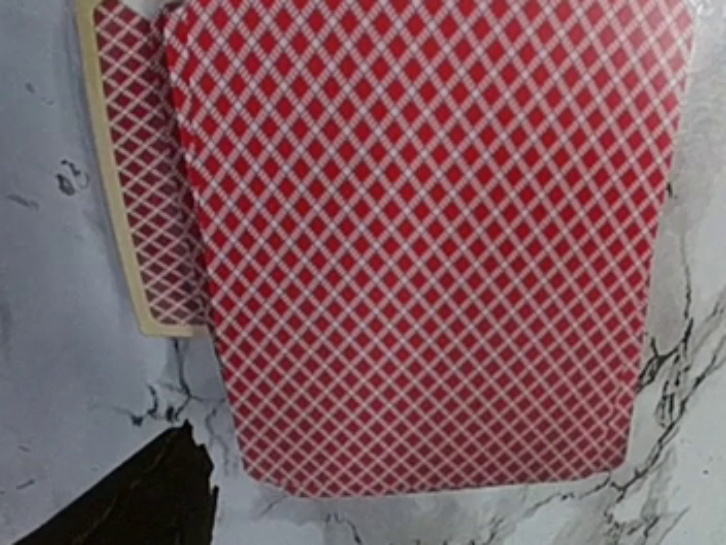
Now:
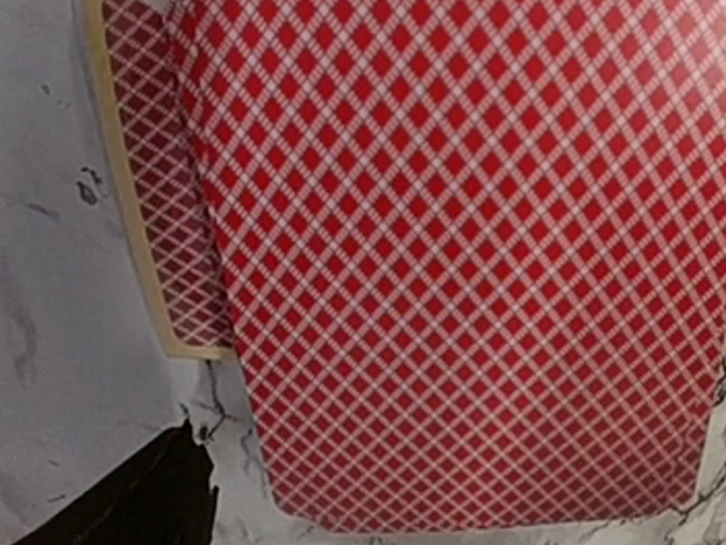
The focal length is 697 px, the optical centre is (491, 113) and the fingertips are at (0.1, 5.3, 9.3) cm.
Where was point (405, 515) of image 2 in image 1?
[363, 478]
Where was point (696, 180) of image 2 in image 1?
[617, 170]
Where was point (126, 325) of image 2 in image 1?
[100, 310]
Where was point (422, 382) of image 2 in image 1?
[379, 350]
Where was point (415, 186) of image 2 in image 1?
[375, 173]
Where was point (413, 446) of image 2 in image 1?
[370, 411]
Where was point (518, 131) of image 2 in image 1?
[463, 125]
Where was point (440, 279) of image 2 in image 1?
[395, 255]
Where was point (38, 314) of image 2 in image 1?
[14, 301]
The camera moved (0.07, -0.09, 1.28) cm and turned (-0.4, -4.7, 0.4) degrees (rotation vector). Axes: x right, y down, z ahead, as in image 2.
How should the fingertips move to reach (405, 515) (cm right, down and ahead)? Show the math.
In image 1: (363, 478)
Lens distortion: too large to triangulate
Depth by eye ≈ 9.7 cm
Right of the camera ≈ -1.4 cm
Down from the camera ≈ 6.3 cm
From the fingertips = (right, down, depth) - fingertips = (-1.4, 6.3, 9.7) - (0.1, 5.3, 9.3) = (-1.5, 1.0, 0.4) cm
Between the fingers? maybe
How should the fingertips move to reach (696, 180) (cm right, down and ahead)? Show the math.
In image 1: (617, 170)
Lens distortion: too large to triangulate
Depth by eye ≈ 7.7 cm
Right of the camera = (x - centre x) * depth / focal length = (696 - 491) * 7.7 / 697 = 2.3 cm
Down from the camera = (y - centre y) * depth / focal length = (180 - 113) * 7.7 / 697 = 0.7 cm
From the fingertips = (right, down, depth) - fingertips = (2.3, 0.7, 7.7) - (0.1, 5.3, 9.3) = (2.2, -4.6, -1.6) cm
Between the fingers? no
